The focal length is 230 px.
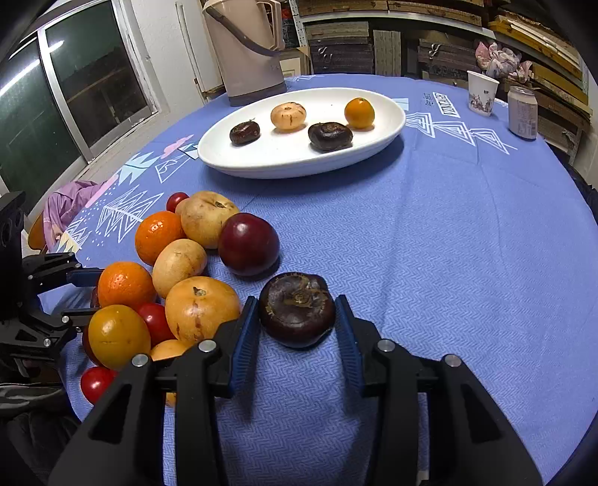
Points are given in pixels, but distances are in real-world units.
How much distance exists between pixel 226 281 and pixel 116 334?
3.36 inches

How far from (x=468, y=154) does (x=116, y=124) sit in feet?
5.430

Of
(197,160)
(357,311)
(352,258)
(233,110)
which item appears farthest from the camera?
(233,110)

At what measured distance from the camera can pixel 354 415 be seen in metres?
0.086

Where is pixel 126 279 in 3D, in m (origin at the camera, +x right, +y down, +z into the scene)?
(-0.114, 0.022, 0.124)

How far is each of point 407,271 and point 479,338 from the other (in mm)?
64

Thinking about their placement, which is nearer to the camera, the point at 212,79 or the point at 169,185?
the point at 169,185

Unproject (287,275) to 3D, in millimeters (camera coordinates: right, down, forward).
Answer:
(-4, 15, 121)

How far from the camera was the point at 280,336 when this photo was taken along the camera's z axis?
105 mm

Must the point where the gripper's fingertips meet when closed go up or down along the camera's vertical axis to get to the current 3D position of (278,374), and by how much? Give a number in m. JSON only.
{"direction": "down", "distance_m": 0.031}

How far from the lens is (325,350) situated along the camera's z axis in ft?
0.369

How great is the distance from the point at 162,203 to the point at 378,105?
1.021 feet

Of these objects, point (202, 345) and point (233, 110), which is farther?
point (233, 110)

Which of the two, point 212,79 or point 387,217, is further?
point 212,79

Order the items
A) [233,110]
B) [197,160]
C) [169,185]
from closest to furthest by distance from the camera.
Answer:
[169,185] < [197,160] < [233,110]

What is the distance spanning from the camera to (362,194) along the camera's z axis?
0.607 ft

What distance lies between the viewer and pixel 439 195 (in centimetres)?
16.7

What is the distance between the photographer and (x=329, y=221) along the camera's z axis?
17.3cm

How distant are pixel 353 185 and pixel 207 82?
169.8 centimetres

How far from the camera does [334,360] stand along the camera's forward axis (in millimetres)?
108

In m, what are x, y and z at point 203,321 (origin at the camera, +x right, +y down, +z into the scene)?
(-0.044, 0.037, 0.101)

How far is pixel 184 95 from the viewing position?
3.862 ft

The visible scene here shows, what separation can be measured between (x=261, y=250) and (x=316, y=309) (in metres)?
0.049

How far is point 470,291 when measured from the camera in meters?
0.111

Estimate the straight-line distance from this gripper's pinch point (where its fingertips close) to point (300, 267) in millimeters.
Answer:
32

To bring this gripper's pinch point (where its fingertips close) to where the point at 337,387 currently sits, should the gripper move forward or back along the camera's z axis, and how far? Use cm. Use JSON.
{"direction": "back", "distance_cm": 3.1}

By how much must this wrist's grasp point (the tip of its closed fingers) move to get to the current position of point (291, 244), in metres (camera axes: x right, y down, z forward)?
(-0.004, -0.038, 0.036)
